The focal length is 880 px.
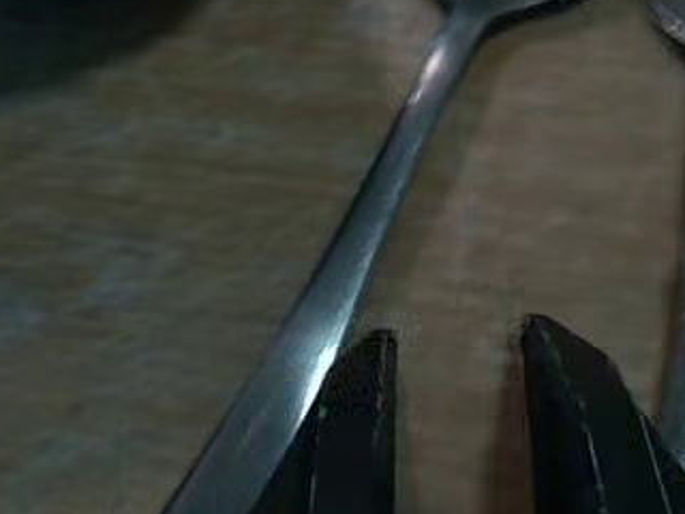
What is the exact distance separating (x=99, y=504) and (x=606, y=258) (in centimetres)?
7.2

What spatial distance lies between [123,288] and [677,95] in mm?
84

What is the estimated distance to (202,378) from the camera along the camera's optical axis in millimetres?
115

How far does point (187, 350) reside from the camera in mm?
117

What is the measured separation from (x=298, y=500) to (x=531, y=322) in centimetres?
3.3

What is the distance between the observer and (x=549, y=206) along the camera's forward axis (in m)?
0.120

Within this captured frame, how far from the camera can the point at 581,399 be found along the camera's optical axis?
0.083m

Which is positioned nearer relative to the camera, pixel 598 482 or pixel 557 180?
pixel 598 482

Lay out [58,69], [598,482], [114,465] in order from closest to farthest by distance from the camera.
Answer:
1. [598,482]
2. [114,465]
3. [58,69]

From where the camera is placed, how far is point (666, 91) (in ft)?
0.404

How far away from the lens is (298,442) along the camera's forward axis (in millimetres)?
84

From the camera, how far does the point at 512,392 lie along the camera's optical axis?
4.36 inches

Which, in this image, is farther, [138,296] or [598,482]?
[138,296]

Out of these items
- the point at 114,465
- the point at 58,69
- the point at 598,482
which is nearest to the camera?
the point at 598,482

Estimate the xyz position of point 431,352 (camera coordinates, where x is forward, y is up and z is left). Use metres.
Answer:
(0.114, -0.012, -0.012)

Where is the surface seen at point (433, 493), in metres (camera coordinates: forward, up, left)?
(0.106, -0.029, -0.011)

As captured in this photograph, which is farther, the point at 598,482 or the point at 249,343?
the point at 249,343

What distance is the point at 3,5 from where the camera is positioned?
15.5 centimetres

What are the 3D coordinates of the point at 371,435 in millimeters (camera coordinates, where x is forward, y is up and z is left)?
(84, -17, -3)

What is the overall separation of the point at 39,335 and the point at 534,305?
0.222ft

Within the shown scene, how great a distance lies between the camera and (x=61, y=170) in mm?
135

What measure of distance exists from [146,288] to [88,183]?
0.022 metres

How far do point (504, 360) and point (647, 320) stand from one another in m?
0.019
